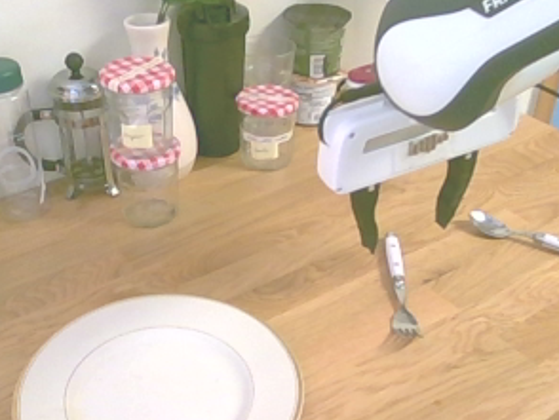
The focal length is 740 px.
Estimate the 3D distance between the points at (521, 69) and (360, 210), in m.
0.29
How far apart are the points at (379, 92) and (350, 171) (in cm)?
7.3
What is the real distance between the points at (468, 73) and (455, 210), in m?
0.32
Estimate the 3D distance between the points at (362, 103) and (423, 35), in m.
0.17
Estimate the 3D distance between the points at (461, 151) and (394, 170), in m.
0.07
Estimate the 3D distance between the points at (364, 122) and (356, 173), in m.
0.05
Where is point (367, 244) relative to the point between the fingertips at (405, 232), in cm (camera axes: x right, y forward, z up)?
-4.3, -1.9, -1.2
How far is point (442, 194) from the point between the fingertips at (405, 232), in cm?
5.2
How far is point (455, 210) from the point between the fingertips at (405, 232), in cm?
5.4
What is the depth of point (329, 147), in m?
0.65
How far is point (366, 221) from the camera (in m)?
0.72
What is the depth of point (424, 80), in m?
0.47
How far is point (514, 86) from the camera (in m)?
0.48
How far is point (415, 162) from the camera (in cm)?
68.3
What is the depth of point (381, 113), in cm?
63.4
